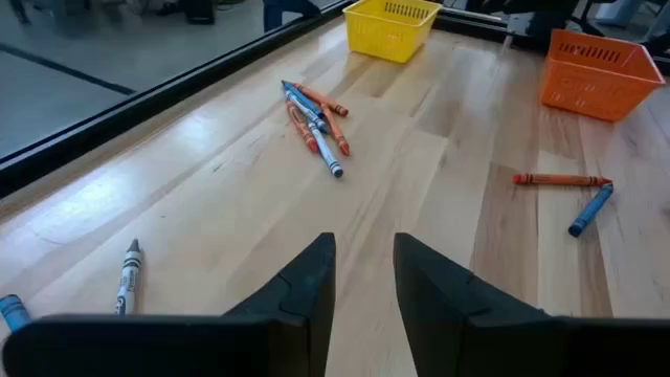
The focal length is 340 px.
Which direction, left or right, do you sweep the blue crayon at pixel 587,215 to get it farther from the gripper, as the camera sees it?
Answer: Right
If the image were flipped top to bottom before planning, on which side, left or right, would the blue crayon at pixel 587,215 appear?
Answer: Right
